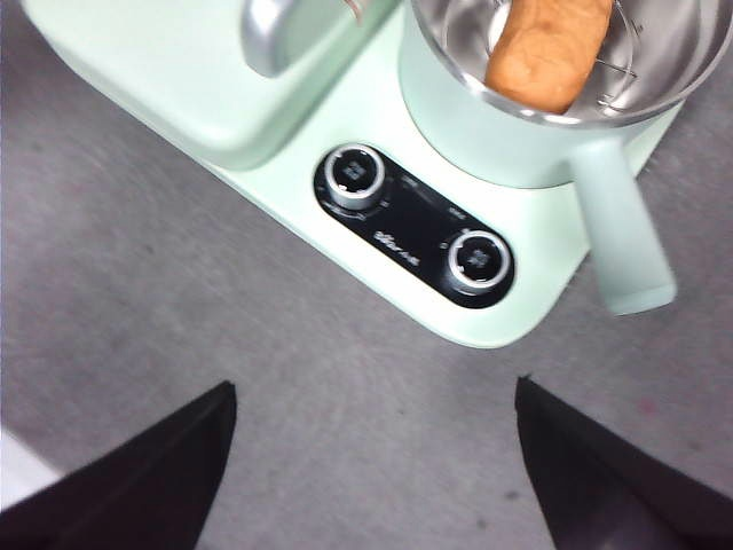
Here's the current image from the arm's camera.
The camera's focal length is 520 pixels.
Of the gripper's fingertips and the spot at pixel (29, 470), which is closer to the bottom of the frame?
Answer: the spot at pixel (29, 470)
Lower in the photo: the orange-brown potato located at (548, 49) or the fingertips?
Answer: the fingertips
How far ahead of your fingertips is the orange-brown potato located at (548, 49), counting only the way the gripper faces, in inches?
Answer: 6.1 inches
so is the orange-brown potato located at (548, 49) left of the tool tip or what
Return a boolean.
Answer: false
